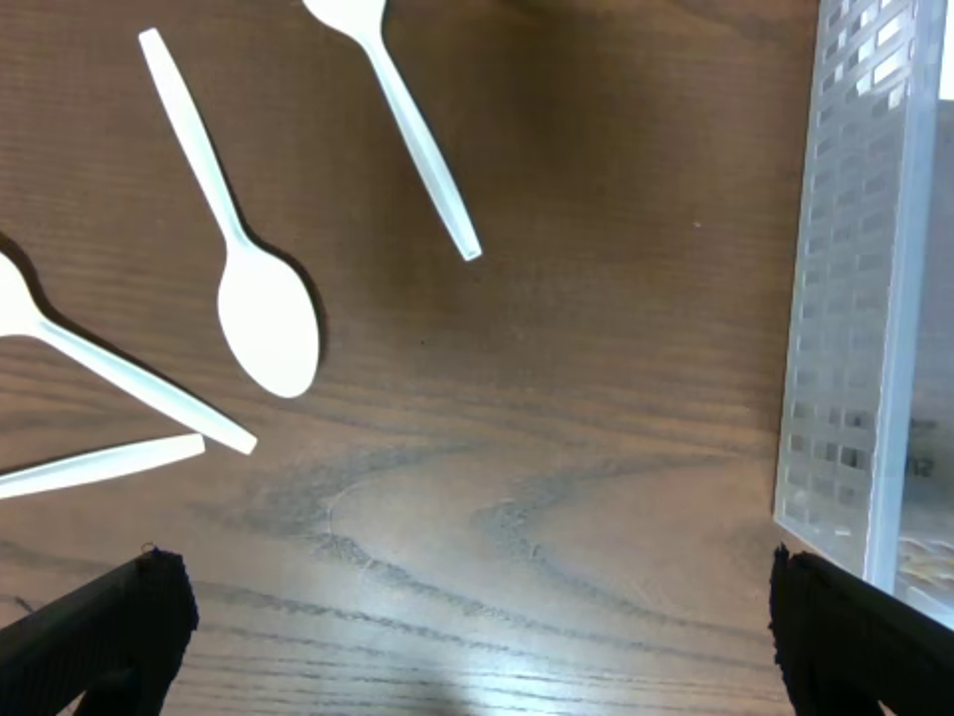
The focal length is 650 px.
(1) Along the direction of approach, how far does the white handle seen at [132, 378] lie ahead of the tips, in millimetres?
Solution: Around 170 millimetres
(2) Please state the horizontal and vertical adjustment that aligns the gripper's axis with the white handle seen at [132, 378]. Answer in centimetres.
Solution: 15 centimetres left, then 6 centimetres down
